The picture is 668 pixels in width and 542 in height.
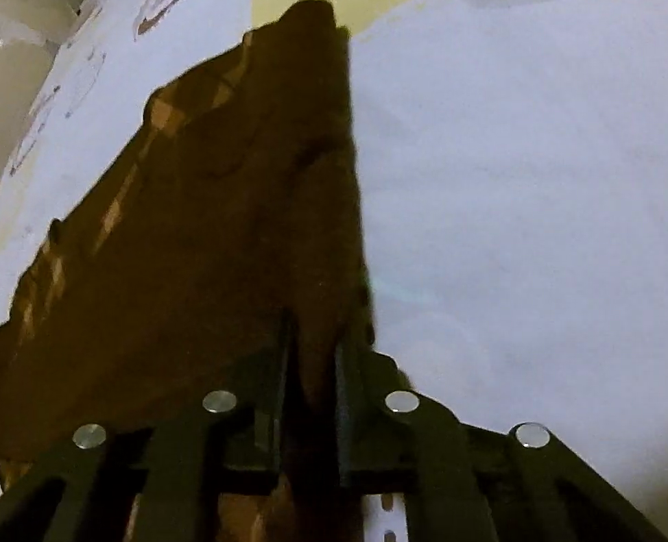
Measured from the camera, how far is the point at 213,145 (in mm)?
205

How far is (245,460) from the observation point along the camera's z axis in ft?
0.23

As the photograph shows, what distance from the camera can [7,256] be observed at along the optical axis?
0.54 meters

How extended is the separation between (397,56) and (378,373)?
14.4 centimetres

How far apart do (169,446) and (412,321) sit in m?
0.09

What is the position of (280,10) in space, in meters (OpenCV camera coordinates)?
(-0.036, -0.180, 0.251)

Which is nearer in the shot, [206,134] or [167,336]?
[167,336]

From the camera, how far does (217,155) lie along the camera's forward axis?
0.20 m

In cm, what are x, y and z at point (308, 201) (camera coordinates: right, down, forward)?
(-1.0, -2.6, 15.9)

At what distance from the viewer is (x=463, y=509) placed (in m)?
0.06

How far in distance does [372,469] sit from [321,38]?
0.645 feet

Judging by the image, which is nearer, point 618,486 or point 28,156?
point 618,486

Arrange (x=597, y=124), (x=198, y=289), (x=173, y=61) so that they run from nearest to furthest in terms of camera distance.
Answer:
(x=597, y=124)
(x=198, y=289)
(x=173, y=61)

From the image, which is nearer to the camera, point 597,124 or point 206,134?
point 597,124

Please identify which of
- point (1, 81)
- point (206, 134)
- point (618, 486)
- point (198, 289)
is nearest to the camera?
point (618, 486)

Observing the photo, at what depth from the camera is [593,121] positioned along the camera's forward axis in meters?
0.11

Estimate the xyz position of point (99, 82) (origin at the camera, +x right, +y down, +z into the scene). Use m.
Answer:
(-0.347, -0.269, 0.507)

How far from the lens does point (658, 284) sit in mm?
91

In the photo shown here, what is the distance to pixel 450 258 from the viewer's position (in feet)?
0.43

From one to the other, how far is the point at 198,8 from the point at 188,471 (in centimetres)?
44.2

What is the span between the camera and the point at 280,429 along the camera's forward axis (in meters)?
0.08

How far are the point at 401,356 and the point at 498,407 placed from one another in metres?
0.04

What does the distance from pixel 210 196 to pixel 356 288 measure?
9.3 cm
